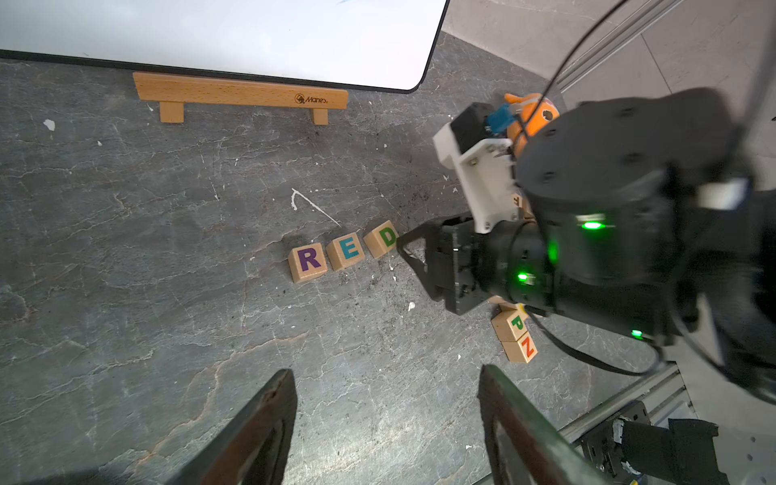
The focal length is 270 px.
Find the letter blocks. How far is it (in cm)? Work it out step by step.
Position in the image: (346, 252)
Edges: (340, 237), (350, 266)
Size in pixels = √((350 - 340)² + (266 - 237)²) = 31 px
Physical size ≈ 3.1 cm
Distance = focal length × physical size / size in pixels = 270 × 3.1 / 31 = 27.0 cm
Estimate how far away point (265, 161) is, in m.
0.308
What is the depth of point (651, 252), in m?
0.114
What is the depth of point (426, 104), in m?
0.470
